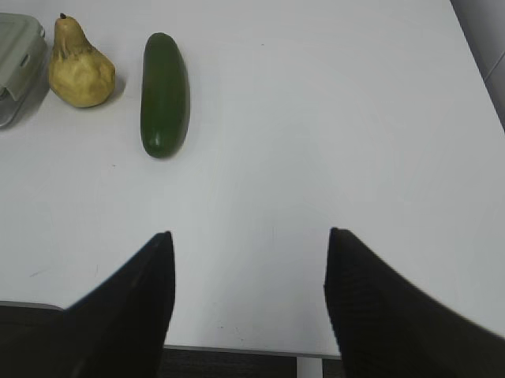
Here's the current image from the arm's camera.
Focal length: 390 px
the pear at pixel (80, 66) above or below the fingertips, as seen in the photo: Above.
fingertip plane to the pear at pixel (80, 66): 30.8 centimetres.
